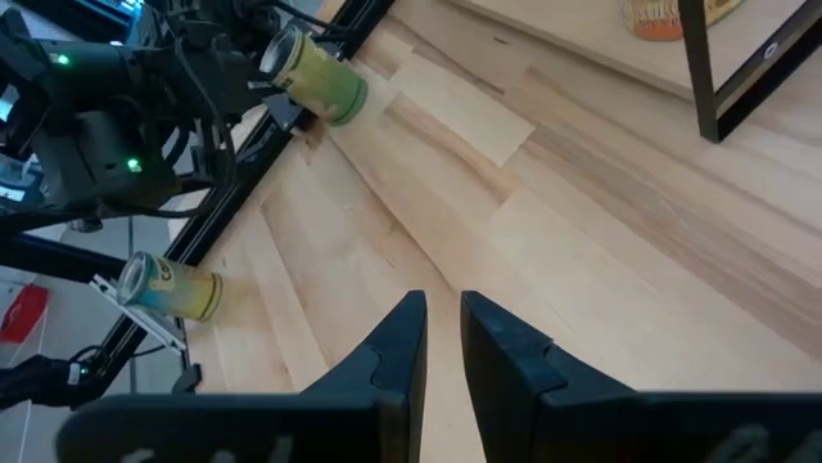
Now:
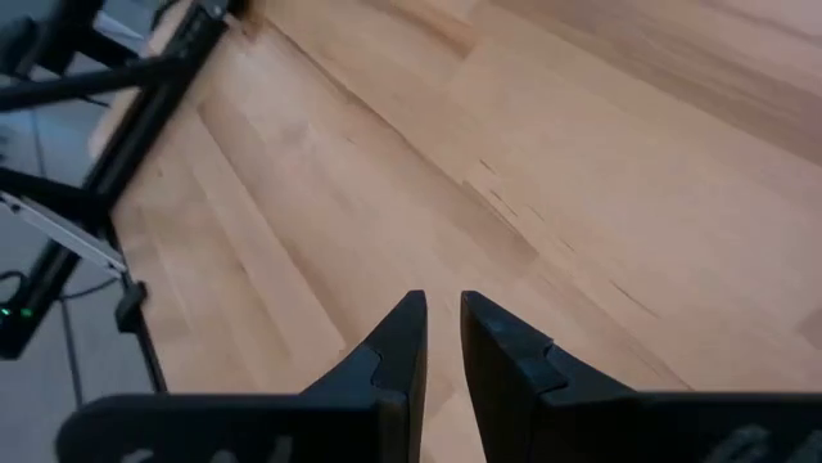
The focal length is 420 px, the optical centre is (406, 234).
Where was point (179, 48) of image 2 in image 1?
[250, 153]
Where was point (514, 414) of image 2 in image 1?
on the gripper
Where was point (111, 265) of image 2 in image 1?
[173, 343]
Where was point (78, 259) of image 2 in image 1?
[147, 333]
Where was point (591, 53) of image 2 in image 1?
[619, 219]
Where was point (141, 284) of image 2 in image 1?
[197, 366]
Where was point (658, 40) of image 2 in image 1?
[685, 218]
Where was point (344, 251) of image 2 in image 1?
hidden
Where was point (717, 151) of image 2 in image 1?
[744, 345]
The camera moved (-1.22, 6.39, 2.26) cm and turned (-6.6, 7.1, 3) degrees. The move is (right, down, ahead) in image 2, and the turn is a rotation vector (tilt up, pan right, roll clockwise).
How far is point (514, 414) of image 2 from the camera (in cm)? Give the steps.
Same point in image 1: it moves with the camera, so can't triangulate
Depth ≈ 6.9 cm
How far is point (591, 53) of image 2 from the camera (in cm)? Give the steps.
Same point in image 1: (619, 219)
Lens distortion: small
With the camera's turn undone = (619, 219) rotated by (6.6, -7.1, -3) degrees = (557, 163)
Disparity in y = 163 - 53 = 110 px
Pixels from centre = 163 - 234 = -71 px
Depth = (focal length * move down - pixels from centre * move ahead) / disparity = (420 * 6.39 - (-71) * 2.26) / 110 = (2683.8 - (-160.46)) / 110 = 2844.26 / 110 = 25.9 cm
